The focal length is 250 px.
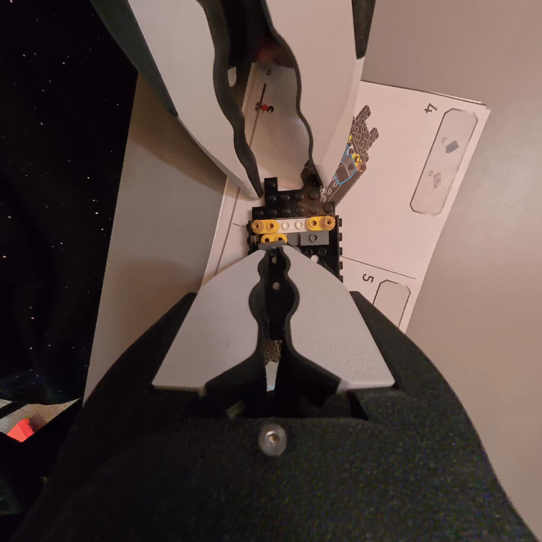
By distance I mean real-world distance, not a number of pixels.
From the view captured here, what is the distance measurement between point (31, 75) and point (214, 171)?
0.367ft

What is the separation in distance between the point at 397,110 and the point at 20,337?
0.294 metres

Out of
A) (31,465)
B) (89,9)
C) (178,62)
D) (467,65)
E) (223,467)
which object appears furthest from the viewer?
(31,465)

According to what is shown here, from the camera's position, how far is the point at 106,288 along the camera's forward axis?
18.3 centimetres

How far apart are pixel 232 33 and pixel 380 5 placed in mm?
80

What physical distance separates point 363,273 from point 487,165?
0.085m

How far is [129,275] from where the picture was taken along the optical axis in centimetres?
17.8

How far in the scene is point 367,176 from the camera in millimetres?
140

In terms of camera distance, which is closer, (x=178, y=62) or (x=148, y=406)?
(x=148, y=406)

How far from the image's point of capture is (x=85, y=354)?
0.721ft

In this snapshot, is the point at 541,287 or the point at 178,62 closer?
the point at 178,62

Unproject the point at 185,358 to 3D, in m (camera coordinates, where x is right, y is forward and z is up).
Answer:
(-0.025, 0.071, -0.025)

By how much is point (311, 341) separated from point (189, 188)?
0.132m

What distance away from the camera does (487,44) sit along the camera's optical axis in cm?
12.1

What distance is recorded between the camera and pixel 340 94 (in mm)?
96

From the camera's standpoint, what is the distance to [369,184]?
141mm

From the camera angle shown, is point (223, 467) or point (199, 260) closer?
point (223, 467)

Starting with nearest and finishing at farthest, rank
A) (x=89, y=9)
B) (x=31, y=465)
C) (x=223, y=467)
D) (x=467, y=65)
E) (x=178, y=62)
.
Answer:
(x=223, y=467)
(x=178, y=62)
(x=467, y=65)
(x=89, y=9)
(x=31, y=465)

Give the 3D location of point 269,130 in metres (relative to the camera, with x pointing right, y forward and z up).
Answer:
(0.000, 0.147, 0.084)

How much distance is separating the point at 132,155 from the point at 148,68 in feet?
0.260

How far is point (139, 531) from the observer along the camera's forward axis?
40 mm

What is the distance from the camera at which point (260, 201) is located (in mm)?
154

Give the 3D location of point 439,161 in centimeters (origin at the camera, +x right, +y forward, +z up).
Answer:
(9.2, 13.2, 6.0)
